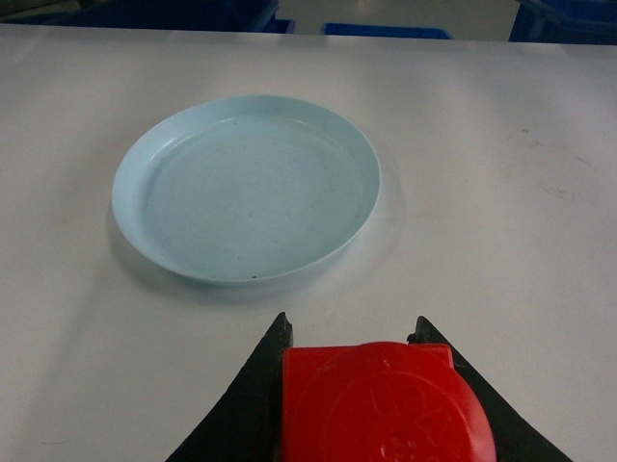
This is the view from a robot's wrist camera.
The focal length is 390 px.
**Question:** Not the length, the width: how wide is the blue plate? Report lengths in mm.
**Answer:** 182

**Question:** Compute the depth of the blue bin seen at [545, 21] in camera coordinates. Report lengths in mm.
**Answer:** 702

